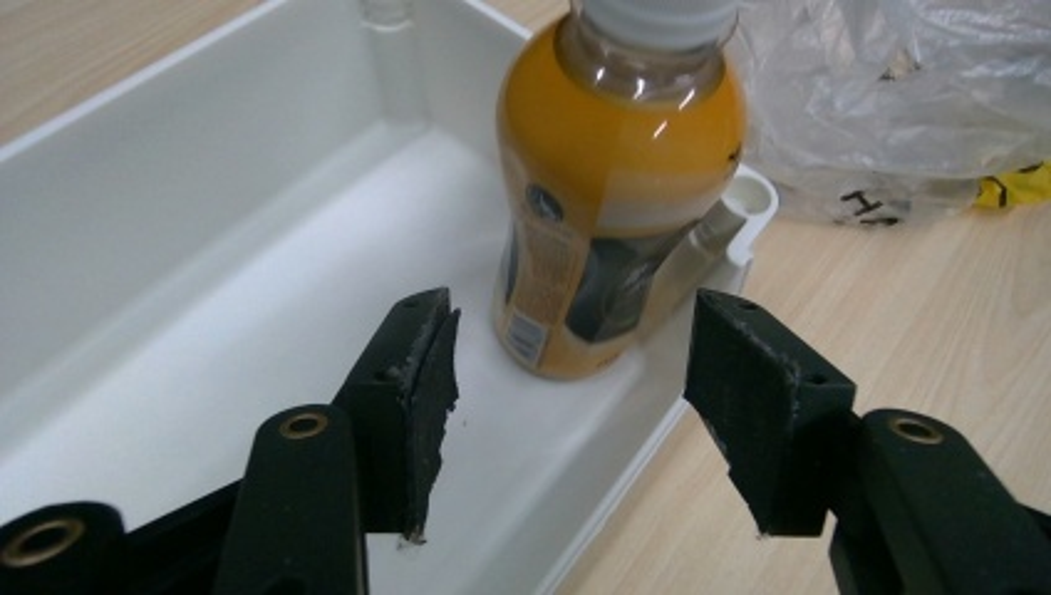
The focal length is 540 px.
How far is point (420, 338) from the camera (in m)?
0.08
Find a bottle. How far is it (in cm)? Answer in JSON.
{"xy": [613, 187], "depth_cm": 11.1}
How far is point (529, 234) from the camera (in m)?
0.14
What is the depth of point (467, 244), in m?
0.25
